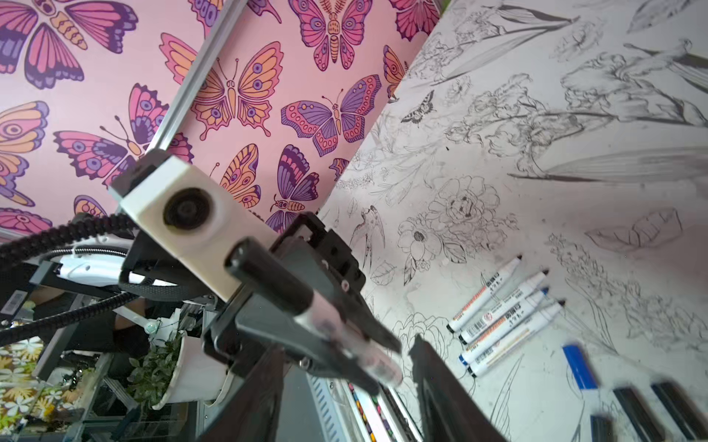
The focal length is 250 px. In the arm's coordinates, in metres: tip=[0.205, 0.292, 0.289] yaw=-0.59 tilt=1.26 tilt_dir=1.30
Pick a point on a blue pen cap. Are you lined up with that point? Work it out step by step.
Blue pen cap: pixel (573, 355)
Spot straight below the gripper: (373, 362)
Gap right in the image ≈ 0.044 m
Gap up in the image ≈ 0.026 m
Image right, in the arm's axes = (cos(yaw), sin(yaw)) = (cos(-0.59), sin(-0.59)) = (0.831, -0.556)
Image up, in the arm's axes = (-sin(yaw), cos(yaw)) = (0.556, 0.831)
Move = gap right × image right + gap up × image up = 0.044 × (0.831, -0.556) + 0.026 × (0.556, 0.831) = (0.051, -0.003) m
Target = tip + move = (0.205, 0.292) + (0.051, -0.003) = (0.256, 0.289) m
Length of the move = √(0.051² + (-0.003)²) = 0.051 m
Lined up (within 0.02 m)? 0.051 ≥ 0.02, so no
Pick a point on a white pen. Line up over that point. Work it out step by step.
White pen: pixel (500, 277)
Spot straight below the gripper: (373, 362)
Gap right in the image ≈ 0.010 m
Gap up in the image ≈ 0.111 m
Image right, in the arm's axes = (cos(yaw), sin(yaw)) = (cos(-0.59), sin(-0.59)) = (0.831, -0.556)
Image up, in the arm's axes = (-sin(yaw), cos(yaw)) = (0.556, 0.831)
Move = gap right × image right + gap up × image up = 0.010 × (0.831, -0.556) + 0.111 × (0.556, 0.831) = (0.070, 0.087) m
Target = tip + move = (0.205, 0.292) + (0.070, 0.087) = (0.275, 0.379) m
Length of the move = √(0.070² + 0.087²) = 0.112 m
Lined up already (within 0.02 m)? 0.112 ≥ 0.02, so no
